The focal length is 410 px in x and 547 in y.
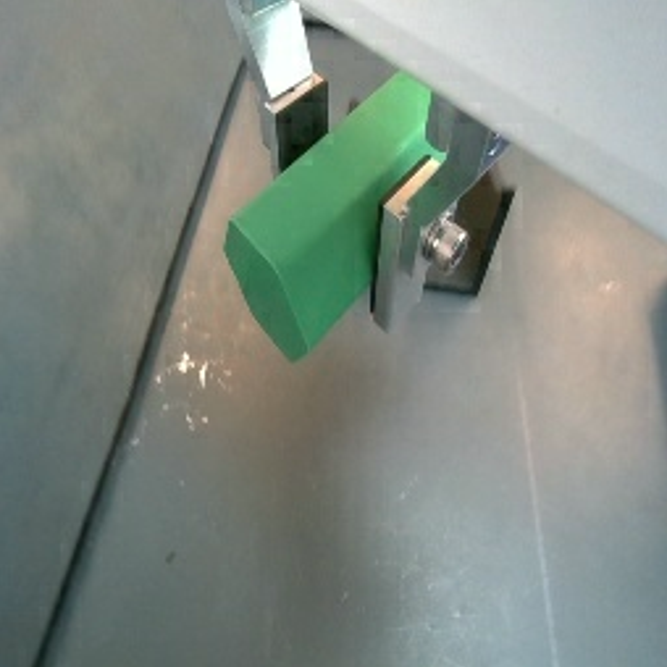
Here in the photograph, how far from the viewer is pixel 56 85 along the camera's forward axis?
26.5 centimetres

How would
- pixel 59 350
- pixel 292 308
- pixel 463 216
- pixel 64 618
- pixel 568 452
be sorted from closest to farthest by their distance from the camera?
pixel 292 308 → pixel 64 618 → pixel 59 350 → pixel 568 452 → pixel 463 216

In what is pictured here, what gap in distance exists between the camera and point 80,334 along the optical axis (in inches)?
9.37

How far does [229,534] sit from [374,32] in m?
0.21

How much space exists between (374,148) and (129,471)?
200 mm

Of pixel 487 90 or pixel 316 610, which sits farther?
pixel 316 610

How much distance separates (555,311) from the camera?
0.976 feet

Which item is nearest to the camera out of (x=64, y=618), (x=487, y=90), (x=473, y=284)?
(x=487, y=90)

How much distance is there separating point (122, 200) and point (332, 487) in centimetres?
20.3

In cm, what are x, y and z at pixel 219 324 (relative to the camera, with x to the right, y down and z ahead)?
(-8.0, -0.5, 28.6)

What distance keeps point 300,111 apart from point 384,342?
6.16 inches

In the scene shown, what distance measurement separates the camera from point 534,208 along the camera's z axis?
34.4 cm

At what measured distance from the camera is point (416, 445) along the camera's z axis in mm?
251

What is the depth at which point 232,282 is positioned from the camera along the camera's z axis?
0.30 m

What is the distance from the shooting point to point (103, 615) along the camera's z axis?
20.6 centimetres

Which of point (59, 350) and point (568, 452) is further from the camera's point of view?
point (568, 452)

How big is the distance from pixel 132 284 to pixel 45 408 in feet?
0.26

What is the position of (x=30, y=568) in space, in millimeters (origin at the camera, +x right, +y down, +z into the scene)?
(-149, 86, 196)

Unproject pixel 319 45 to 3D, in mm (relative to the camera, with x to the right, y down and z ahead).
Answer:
(-16, -237, 447)

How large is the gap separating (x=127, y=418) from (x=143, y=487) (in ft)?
0.12

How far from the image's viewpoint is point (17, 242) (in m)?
0.23

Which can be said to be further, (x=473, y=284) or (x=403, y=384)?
(x=473, y=284)

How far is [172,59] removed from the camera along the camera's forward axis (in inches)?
13.72
